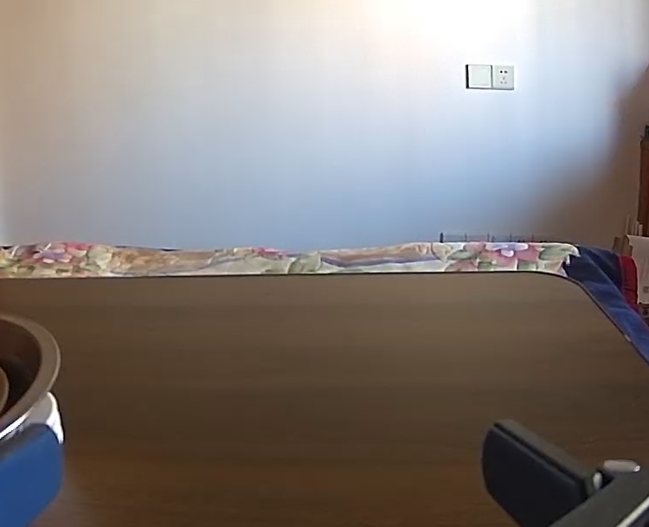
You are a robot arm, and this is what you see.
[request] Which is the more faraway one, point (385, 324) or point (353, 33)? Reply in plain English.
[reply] Measured from the camera, the farther of point (385, 324) and point (353, 33) is point (353, 33).
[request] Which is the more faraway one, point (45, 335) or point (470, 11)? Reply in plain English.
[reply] Measured from the camera, the farther of point (45, 335) and point (470, 11) is point (470, 11).
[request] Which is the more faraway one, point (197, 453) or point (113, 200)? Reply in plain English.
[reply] Measured from the camera, the farther of point (197, 453) and point (113, 200) is point (113, 200).
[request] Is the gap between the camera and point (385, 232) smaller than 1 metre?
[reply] no
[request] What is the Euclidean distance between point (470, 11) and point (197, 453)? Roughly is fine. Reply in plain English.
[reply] The segment joining point (470, 11) and point (197, 453) has a length of 2.1 metres.
